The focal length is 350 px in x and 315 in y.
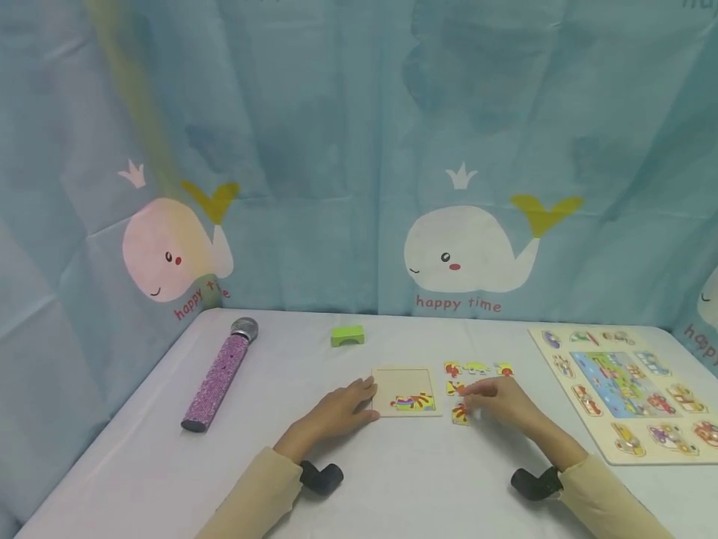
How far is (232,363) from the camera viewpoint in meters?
0.607

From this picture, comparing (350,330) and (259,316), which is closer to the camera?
(350,330)

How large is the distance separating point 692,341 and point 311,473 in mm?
758

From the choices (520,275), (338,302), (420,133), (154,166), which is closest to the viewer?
(420,133)

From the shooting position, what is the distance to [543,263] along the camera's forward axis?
2.131ft

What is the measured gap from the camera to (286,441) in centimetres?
43.5

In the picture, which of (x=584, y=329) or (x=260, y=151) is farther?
(x=584, y=329)

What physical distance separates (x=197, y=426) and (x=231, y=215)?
1.252ft

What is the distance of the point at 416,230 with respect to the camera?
0.642 metres

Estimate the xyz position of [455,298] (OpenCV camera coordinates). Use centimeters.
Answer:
(20.4, 6.7, 72.6)

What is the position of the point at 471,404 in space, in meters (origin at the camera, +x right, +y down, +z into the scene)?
(0.169, 0.224, 0.510)

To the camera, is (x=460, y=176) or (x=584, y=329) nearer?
(x=460, y=176)

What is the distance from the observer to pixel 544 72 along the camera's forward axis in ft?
1.575

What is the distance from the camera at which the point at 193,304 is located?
0.748m

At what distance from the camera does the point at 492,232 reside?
2.061 feet

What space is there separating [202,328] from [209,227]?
9.20 inches

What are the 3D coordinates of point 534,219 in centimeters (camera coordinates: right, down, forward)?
(31.1, -9.9, 59.8)

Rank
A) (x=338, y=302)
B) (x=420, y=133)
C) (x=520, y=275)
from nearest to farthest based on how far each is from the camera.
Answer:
(x=420, y=133)
(x=520, y=275)
(x=338, y=302)

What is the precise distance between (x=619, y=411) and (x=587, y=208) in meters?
0.373

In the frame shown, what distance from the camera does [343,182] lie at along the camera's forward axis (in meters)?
0.607

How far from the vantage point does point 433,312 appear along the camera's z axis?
29.53 inches

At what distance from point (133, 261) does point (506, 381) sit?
2.061 feet

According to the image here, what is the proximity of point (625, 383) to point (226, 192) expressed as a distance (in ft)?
2.583
